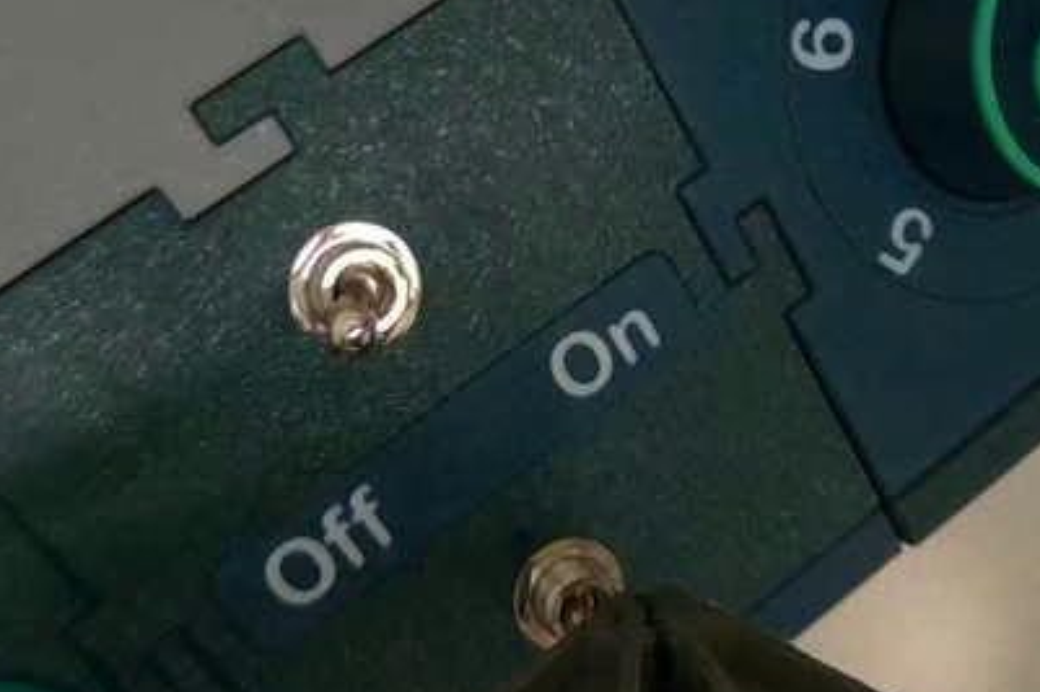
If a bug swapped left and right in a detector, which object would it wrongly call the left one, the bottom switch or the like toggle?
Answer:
The bottom switch
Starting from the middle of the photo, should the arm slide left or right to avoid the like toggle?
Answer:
Right
